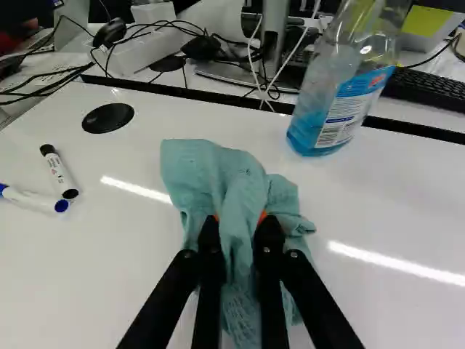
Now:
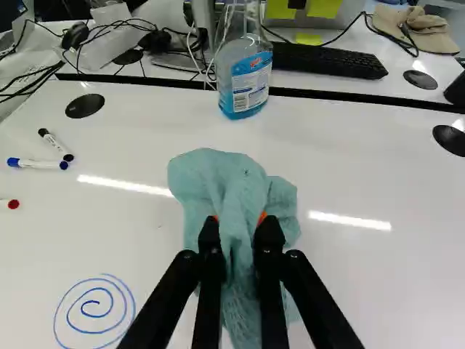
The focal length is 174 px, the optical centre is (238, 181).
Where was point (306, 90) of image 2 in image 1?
[402, 123]
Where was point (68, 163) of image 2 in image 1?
[69, 201]
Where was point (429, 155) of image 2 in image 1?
out of view
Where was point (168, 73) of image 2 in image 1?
[215, 85]
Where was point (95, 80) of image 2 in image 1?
[127, 87]
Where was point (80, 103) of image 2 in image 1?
[102, 114]
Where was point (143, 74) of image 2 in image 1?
[185, 85]
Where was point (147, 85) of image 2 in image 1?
[191, 99]
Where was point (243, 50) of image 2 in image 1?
[366, 59]
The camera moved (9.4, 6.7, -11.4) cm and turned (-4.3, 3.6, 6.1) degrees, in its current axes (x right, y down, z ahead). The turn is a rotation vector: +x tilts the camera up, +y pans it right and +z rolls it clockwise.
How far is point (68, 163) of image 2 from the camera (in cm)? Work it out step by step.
In image 1: (69, 201)
Lens distortion: small
With the camera's turn undone = (69, 201) rotated by (4.3, -3.6, -6.1) degrees = (51, 208)
Disparity in y = 208 - 163 = 45 px
Pixels from centre = 208 - 181 = 27 px
Depth = (focal length * move down - pixels from centre * move ahead) / disparity = (174 * 6.7 - 27 * (-11.4)) / 45 = (1165.8 - (-307.8)) / 45 = 1473.6 / 45 = 32.7 cm
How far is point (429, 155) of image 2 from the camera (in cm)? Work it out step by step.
In image 1: out of view, so can't triangulate
Estimated depth: about 32.7 cm
